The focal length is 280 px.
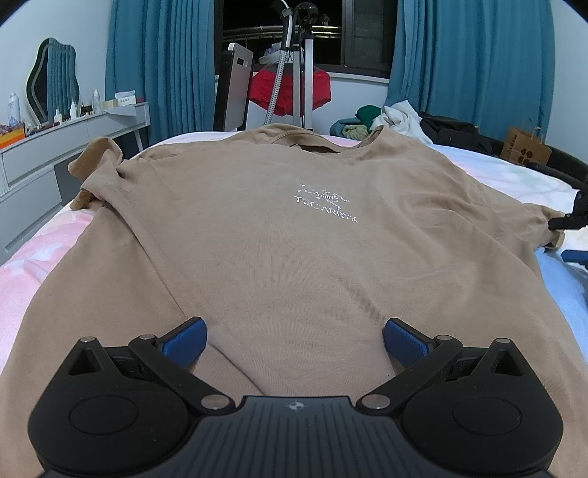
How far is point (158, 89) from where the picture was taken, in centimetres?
132.4

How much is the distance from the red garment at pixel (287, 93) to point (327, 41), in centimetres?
91.9

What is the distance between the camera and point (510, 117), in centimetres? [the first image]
125.3

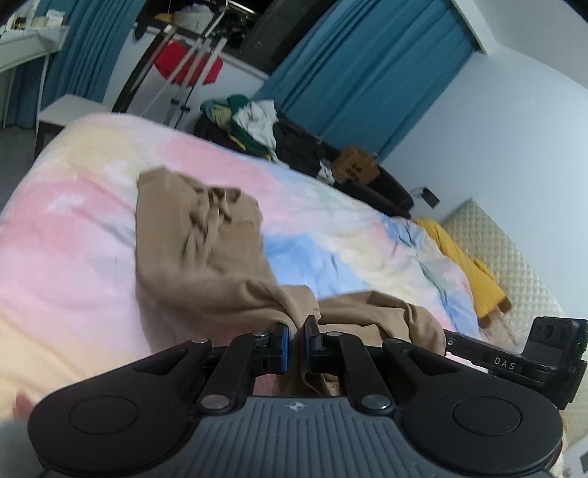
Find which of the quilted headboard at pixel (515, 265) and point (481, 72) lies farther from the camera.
point (481, 72)

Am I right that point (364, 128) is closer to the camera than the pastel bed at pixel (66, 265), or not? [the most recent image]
No.

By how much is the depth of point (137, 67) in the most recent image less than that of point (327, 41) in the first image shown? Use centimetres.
72.6

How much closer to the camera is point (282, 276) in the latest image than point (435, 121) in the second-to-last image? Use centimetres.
51.1

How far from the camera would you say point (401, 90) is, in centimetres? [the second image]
187.6

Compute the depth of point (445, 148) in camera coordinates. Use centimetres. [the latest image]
188.7

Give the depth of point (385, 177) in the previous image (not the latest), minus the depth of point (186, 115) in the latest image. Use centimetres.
-86.6

